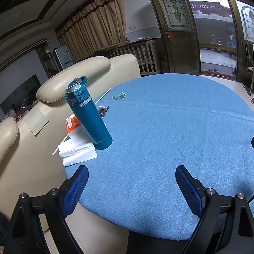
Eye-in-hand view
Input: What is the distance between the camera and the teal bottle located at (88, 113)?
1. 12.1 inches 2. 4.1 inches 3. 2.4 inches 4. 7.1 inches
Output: 1
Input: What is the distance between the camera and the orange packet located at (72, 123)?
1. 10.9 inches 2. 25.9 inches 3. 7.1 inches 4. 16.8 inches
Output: 4
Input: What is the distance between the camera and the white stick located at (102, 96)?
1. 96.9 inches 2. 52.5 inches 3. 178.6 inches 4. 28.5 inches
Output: 4
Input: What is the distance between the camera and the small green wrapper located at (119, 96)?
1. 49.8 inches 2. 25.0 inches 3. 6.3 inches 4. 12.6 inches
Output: 2
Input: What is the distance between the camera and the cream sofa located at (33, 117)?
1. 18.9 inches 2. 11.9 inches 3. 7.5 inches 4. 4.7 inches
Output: 1
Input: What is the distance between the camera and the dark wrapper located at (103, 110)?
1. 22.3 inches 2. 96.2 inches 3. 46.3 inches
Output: 1
